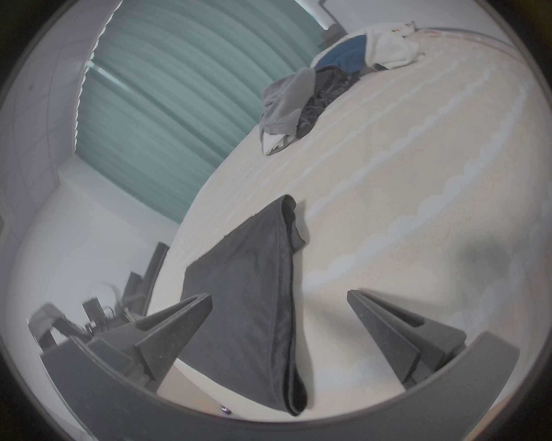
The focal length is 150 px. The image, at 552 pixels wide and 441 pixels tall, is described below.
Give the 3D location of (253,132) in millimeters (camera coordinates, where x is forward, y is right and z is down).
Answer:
(966, -156, -634)

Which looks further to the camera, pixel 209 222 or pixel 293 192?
pixel 209 222

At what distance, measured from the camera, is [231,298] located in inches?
6.75

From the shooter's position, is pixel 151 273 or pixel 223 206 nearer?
pixel 223 206

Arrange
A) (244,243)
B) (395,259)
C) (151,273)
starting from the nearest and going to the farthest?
(395,259) < (244,243) < (151,273)

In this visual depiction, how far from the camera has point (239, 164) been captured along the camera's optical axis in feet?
2.078

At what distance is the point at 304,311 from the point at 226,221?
0.297m

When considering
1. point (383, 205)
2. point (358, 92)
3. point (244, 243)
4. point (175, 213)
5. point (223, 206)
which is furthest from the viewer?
point (175, 213)

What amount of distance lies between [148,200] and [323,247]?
114.30 inches

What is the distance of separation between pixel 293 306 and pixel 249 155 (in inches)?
23.15

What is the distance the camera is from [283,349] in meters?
0.094

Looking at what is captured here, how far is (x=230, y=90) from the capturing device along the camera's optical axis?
110.0 cm

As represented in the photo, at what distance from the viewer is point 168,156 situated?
5.058ft

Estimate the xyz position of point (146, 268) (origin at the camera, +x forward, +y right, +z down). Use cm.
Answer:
(196.1, -217.2, 79.4)

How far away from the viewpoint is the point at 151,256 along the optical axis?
2.110 meters

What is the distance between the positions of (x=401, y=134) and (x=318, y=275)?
0.586 ft

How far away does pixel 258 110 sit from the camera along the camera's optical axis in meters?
1.273

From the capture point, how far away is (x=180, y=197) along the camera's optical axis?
6.703 feet

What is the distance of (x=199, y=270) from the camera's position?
0.286m

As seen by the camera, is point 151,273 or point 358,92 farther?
point 151,273

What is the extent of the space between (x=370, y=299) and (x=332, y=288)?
3.2 centimetres

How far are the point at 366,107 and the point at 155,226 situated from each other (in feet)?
9.650

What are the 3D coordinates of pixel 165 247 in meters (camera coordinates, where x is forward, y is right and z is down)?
(2.142, -1.854, 0.450)
